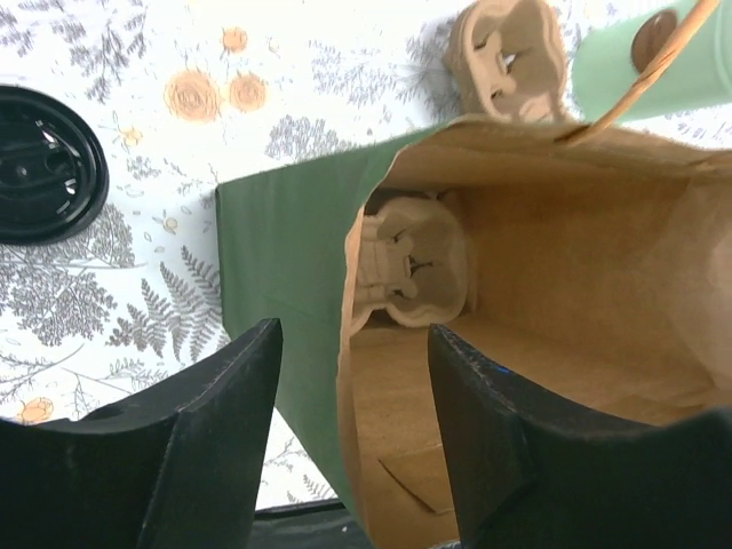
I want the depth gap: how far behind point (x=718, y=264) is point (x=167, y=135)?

Point (x=167, y=135) sits 10.2cm further back.

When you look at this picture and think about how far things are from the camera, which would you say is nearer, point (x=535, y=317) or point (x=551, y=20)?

Going with point (x=535, y=317).

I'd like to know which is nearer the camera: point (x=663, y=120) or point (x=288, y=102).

The closer one is point (x=288, y=102).

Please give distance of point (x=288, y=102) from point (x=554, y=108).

It comes to 23.2cm.

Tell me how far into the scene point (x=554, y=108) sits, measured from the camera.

The camera is 39.4cm from point (x=554, y=108).

